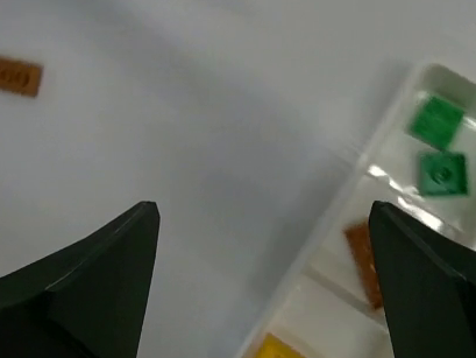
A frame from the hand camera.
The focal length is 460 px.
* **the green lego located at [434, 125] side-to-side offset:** Right: 12.4 centimeters
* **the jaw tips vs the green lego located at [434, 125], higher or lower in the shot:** Lower
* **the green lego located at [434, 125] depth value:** 33.7 centimeters
